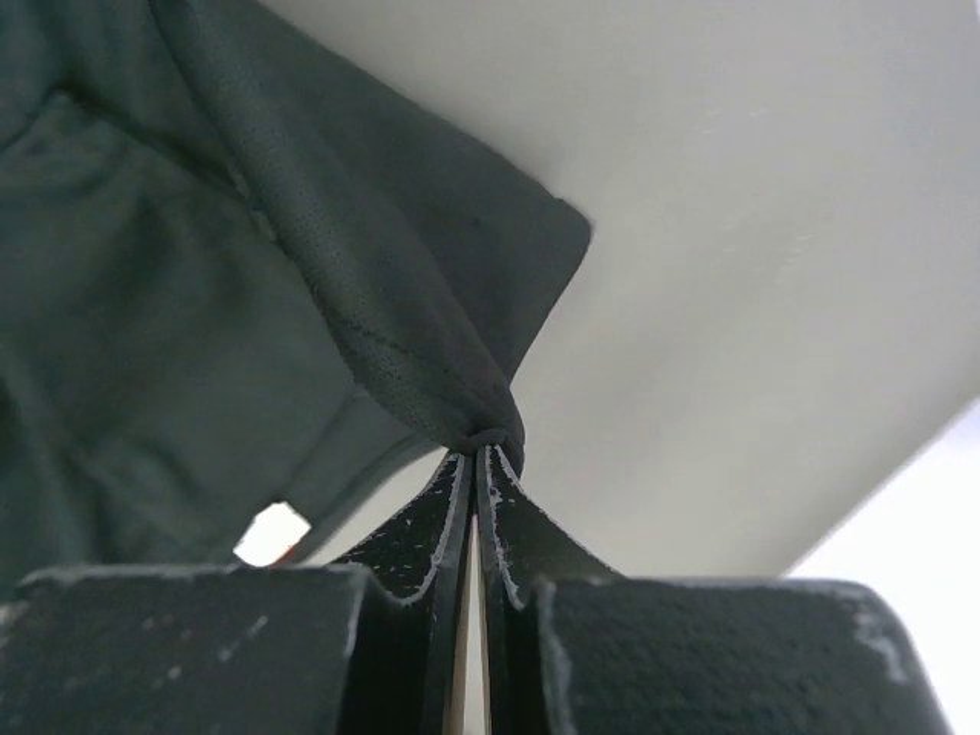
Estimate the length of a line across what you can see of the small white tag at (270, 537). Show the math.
Actual size ≈ 2.3 cm
Endpoints: (252, 519), (286, 552)
Size in the image = √((286 - 252)² + (552 - 519)²) = 47 px
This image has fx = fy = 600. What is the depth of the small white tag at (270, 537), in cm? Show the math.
Distance from the camera = focal length × actual size / size in the image = 600 × 2.3 / 47 = 29.4 cm
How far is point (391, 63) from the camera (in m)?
0.241
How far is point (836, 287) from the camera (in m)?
0.353
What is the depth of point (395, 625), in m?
0.040
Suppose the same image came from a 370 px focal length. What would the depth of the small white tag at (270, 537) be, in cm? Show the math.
Distance from the camera = focal length × actual size / size in the image = 370 × 2.3 / 47 = 18.1 cm
